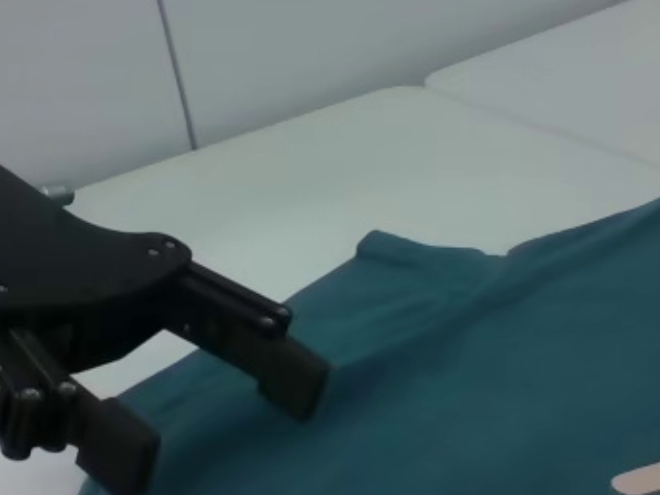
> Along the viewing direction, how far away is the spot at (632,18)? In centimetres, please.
95.8
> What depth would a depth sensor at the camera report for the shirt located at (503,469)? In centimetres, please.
44.4
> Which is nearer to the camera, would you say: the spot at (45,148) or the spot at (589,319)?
spot at (589,319)
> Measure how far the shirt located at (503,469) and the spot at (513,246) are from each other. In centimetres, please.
19.4
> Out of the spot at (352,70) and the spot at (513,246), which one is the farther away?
spot at (352,70)
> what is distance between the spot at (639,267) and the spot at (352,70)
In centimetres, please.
41.8
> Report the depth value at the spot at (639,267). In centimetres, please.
57.2
